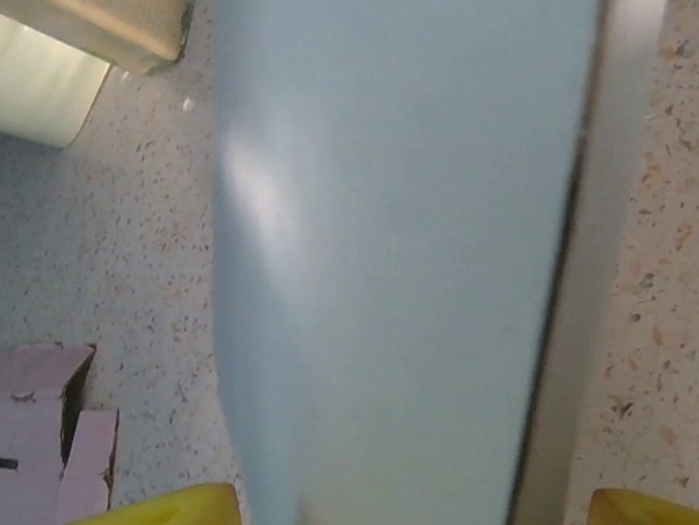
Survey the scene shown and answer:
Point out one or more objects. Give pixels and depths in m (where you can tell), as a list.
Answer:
- paper box (404, 259)
- pink cardboard blank (4, 462): 0.329 m

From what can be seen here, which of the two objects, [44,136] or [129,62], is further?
[44,136]

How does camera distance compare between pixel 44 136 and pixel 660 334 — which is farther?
pixel 44 136

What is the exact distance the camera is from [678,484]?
127mm

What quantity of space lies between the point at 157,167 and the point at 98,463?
139mm

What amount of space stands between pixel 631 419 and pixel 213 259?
0.177 metres

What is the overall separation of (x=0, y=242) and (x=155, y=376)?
23.8 centimetres

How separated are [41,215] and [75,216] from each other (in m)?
0.052

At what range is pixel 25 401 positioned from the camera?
12.65 inches

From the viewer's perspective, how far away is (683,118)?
0.142 meters

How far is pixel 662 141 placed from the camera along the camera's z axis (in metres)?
0.145

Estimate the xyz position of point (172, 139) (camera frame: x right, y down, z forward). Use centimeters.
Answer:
(-8.3, -5.7, 31.0)

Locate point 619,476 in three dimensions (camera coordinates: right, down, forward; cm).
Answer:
(6.0, 4.8, 13.5)

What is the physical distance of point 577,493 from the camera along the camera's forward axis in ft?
0.463

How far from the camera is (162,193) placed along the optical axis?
307mm

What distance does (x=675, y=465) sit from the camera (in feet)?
0.419

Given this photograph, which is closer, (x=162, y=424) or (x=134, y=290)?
(x=162, y=424)

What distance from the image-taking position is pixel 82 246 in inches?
14.06
